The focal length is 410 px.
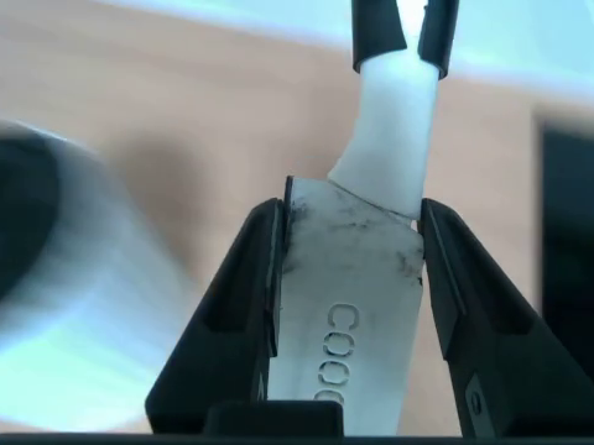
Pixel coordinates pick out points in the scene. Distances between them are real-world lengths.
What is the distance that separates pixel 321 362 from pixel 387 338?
0.075ft

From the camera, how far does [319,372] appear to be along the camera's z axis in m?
0.130

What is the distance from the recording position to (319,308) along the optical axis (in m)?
0.129

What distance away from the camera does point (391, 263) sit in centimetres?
12.7

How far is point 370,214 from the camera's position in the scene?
0.128 metres

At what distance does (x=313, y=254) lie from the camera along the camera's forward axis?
0.422 feet

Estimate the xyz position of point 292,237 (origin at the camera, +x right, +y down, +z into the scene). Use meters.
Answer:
(-0.001, 0.005, 0.129)

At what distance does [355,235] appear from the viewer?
5.04 inches

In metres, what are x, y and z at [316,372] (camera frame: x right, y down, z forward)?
(0.006, 0.048, 0.130)

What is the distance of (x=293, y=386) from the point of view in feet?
0.428

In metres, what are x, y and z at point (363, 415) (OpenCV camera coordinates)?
(0.022, 0.063, 0.131)

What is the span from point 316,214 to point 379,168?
25mm

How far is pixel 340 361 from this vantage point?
0.130 m

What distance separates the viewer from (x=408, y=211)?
0.128 meters
